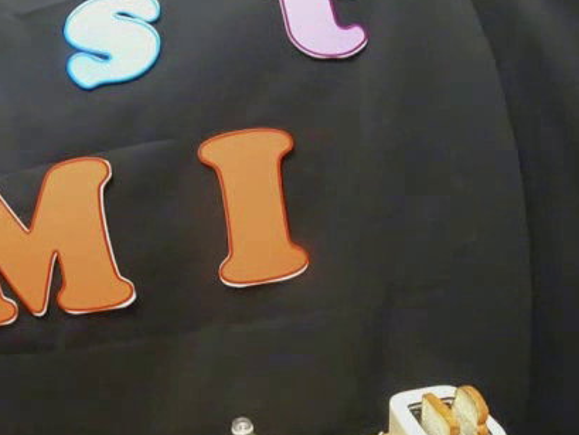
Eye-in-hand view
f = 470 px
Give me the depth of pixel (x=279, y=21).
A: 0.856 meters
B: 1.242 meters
A

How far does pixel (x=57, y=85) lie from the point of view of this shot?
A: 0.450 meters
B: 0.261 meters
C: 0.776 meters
C

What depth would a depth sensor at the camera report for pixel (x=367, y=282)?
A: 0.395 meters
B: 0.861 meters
B

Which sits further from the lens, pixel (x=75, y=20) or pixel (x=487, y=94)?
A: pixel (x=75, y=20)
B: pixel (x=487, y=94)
B

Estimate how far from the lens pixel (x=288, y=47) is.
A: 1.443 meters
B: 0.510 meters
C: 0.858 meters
C

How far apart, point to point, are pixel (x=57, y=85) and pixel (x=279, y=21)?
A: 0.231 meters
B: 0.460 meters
B

